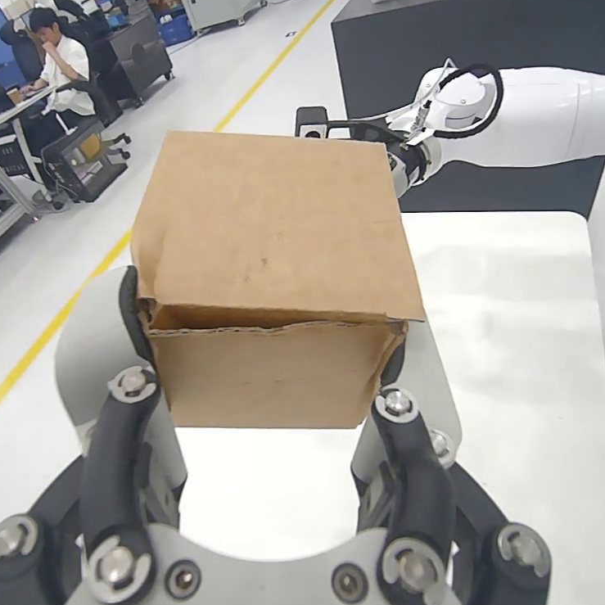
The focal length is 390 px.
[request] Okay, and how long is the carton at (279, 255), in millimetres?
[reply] 100 millimetres
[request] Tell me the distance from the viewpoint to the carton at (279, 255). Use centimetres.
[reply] 10.3 centimetres
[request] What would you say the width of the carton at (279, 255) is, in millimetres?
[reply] 71 millimetres
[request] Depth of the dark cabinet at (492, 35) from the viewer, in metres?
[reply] 0.941 metres
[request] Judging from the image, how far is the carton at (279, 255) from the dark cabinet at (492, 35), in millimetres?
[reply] 1213 millimetres
